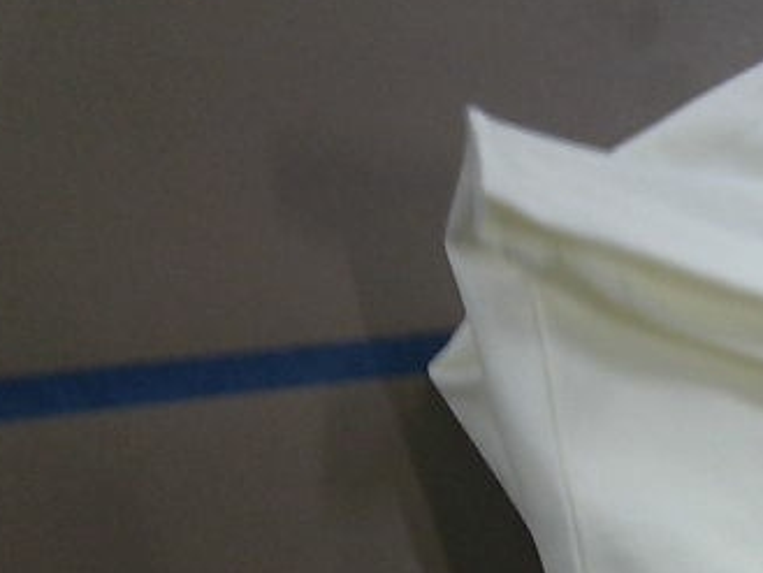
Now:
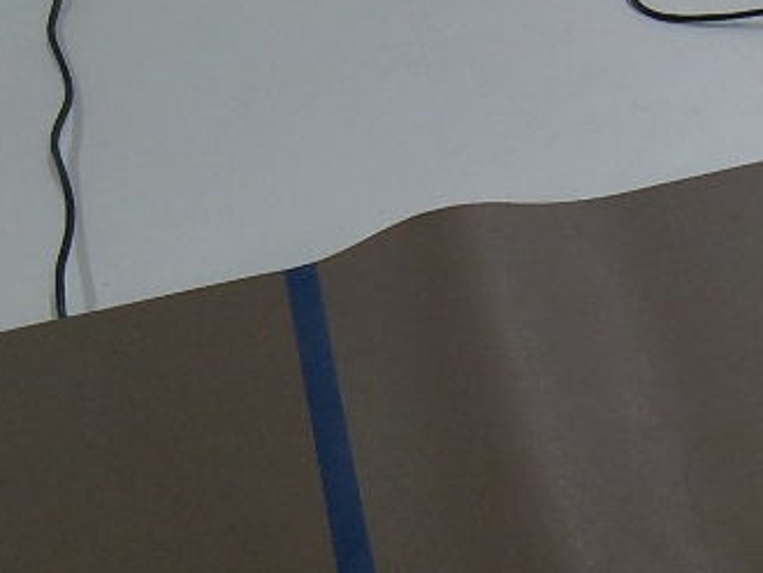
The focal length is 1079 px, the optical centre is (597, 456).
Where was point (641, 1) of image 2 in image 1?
out of view
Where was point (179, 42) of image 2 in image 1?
out of view
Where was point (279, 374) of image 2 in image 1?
out of view
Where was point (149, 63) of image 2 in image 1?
out of view
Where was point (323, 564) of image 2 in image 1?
out of view
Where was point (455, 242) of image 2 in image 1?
out of view
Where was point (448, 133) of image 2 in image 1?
out of view
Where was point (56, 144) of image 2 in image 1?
out of view
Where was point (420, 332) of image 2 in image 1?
out of view
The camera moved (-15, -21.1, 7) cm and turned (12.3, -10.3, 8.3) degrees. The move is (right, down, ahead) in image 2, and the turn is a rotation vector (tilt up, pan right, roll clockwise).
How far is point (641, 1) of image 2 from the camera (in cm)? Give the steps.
In image 1: out of view, so can't triangulate
Estimated depth: about 55.4 cm
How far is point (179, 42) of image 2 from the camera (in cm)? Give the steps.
In image 1: out of view, so can't triangulate
Estimated depth: about 54.5 cm
